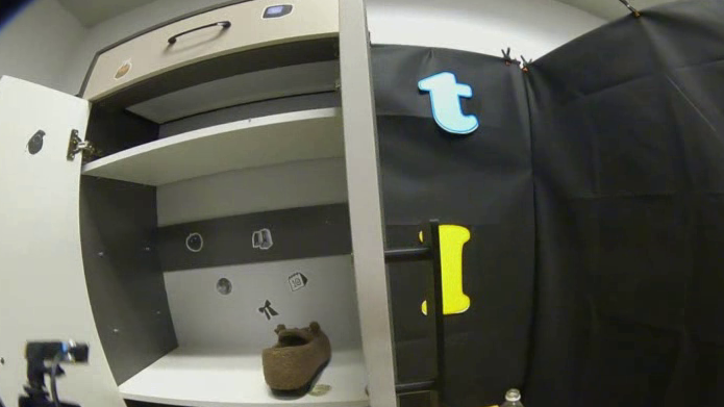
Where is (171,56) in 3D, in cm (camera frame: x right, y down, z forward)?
(-31.2, -29.7, 44.0)

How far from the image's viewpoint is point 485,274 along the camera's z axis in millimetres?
1046

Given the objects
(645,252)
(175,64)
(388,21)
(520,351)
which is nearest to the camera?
(175,64)

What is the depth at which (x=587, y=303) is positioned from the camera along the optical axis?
0.80 meters

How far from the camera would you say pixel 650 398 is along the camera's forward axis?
46.7 centimetres

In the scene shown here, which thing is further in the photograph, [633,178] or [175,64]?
[633,178]

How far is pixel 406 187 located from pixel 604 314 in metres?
0.76

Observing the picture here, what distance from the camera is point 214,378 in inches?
18.95

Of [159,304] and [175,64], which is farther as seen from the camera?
[159,304]

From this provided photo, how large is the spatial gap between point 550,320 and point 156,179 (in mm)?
1246

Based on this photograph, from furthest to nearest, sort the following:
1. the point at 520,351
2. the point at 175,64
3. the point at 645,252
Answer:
the point at 520,351, the point at 645,252, the point at 175,64

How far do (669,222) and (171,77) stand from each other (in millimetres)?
1083

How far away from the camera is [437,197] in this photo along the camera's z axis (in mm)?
1071

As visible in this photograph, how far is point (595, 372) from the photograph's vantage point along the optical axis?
2.280 ft

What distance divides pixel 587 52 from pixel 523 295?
3.273ft

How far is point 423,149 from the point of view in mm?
1092

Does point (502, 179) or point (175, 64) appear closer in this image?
point (175, 64)

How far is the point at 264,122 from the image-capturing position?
1.438 feet

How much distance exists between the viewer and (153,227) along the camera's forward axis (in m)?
0.69

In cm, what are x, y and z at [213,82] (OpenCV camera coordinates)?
(-27.4, -27.0, 54.7)

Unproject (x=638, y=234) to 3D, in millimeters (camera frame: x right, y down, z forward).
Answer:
(705, 43, 646)

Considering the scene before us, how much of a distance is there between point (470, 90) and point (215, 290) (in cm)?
111.6

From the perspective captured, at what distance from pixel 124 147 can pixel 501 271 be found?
1.16 m
